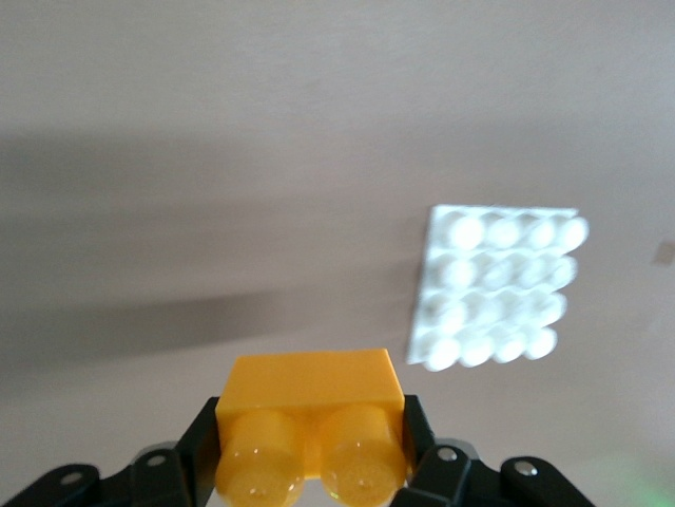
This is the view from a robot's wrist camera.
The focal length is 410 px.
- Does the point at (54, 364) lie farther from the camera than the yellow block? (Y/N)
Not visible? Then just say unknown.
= Y.
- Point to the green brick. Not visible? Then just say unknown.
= unknown
